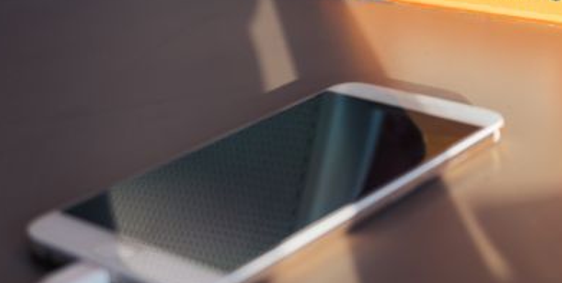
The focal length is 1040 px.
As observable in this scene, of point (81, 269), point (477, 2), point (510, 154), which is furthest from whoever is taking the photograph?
point (477, 2)

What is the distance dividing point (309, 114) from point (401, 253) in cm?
12

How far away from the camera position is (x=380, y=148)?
40 cm

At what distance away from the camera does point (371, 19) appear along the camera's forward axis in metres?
0.58

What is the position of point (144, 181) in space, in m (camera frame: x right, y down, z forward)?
(-0.05, 0.01, 0.39)

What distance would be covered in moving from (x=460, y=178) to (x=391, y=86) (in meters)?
0.10

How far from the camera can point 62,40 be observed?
578 millimetres

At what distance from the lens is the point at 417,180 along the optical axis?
38cm

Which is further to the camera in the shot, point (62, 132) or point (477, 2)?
point (477, 2)

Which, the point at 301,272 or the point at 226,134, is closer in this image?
the point at 301,272

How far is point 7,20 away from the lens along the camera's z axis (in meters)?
0.61

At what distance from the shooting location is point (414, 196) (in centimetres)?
38

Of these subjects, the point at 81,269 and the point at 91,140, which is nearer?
the point at 81,269

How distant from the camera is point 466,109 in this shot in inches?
17.1

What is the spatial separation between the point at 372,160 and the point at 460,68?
13 cm

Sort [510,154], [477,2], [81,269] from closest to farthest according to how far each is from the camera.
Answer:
[81,269]
[510,154]
[477,2]

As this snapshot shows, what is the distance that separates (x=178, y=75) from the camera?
521 millimetres

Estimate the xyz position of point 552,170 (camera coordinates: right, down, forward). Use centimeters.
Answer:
(10, 1, 39)

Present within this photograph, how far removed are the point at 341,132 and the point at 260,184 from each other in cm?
5

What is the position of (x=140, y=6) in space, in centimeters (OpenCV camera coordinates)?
(-8, -8, 63)

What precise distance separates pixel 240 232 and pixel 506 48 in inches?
8.9

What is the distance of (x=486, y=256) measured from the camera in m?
0.34

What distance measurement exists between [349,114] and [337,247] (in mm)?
101
